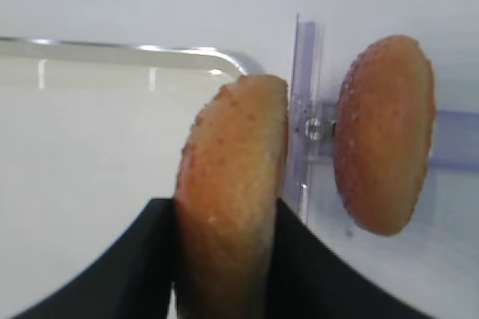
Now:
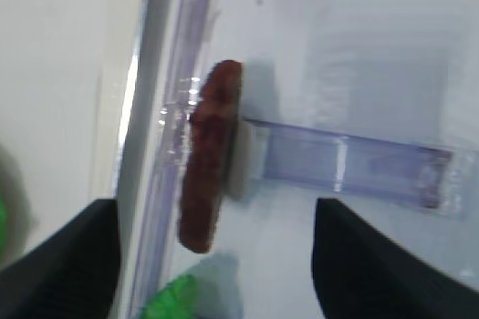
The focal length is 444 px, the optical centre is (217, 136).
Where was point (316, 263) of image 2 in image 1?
on the gripper
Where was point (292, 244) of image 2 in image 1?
out of view
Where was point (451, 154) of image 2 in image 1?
out of view
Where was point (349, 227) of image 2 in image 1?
on the gripper
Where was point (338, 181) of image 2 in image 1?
out of view
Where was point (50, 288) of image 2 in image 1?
on the gripper
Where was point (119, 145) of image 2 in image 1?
out of view
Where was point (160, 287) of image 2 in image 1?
out of view
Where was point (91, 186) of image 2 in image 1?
out of view
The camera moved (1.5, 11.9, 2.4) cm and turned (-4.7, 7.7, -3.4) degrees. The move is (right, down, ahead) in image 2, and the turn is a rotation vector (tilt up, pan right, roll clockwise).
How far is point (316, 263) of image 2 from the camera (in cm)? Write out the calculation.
Same point in image 1: it moves with the camera, so can't triangulate
Depth by eye: about 11.8 cm
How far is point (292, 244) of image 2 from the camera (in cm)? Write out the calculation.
Same point in image 1: out of view, so can't triangulate
Depth by eye: about 27.0 cm
